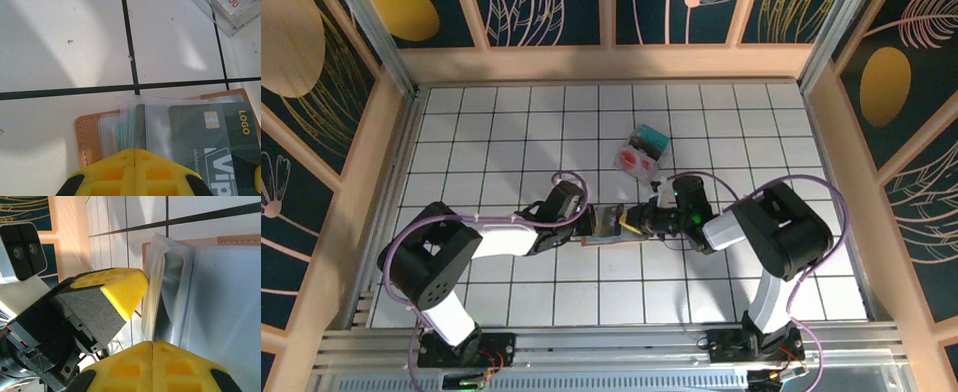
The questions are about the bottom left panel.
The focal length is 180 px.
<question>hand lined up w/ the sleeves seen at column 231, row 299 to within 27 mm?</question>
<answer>nope</answer>
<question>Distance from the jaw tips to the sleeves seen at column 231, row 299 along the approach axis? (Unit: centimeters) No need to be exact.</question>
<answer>Around 1 cm forward.</answer>
